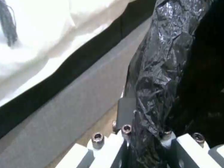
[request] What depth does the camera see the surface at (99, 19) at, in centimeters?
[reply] 38.8 cm.
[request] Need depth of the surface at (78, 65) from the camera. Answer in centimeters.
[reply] 43.7 cm.
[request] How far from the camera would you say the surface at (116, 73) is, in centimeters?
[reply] 57.4 cm.
